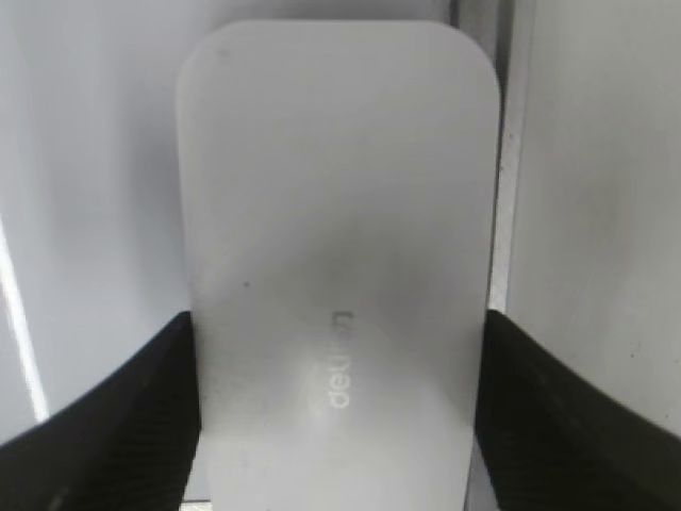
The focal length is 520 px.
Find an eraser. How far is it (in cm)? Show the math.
Position in the image: (335, 213)
Edge pixels: (189, 265), (487, 265)
Size in the image = 487 - 189 = 298 px
Physical size ≈ 5.9 cm
Distance = focal length · physical size / size in the image = 520 · 5.9 / 298 = 10.3 cm
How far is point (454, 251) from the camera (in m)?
0.103
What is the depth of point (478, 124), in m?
0.098
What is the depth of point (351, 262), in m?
0.102
